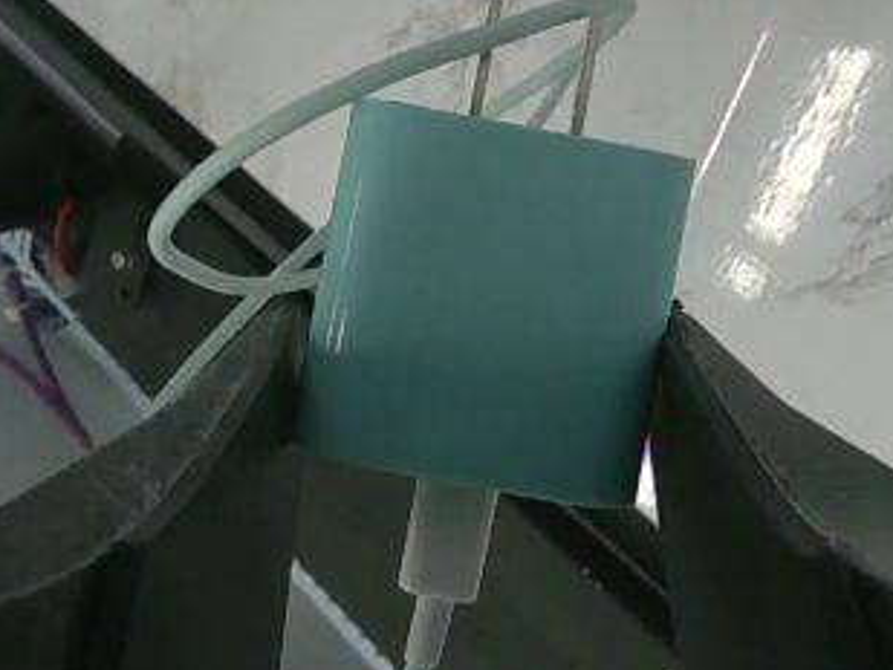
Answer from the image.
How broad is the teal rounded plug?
39 millimeters
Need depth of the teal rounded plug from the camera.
128 millimeters
